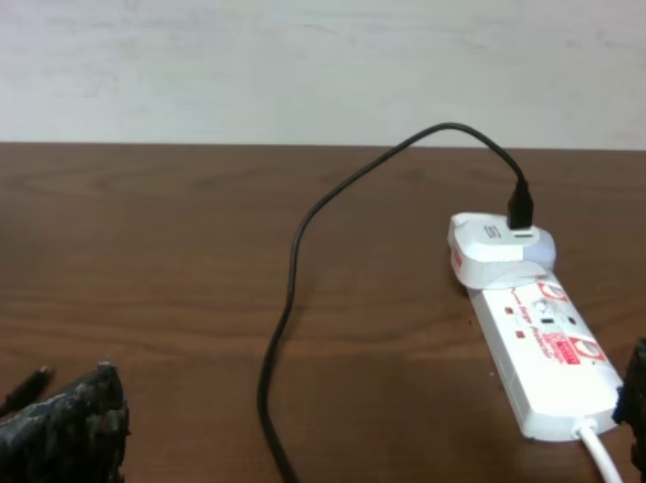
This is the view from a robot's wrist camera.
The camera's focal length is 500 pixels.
The black plug at 522,202 is located 0.272 m from the end effector's fingertips.
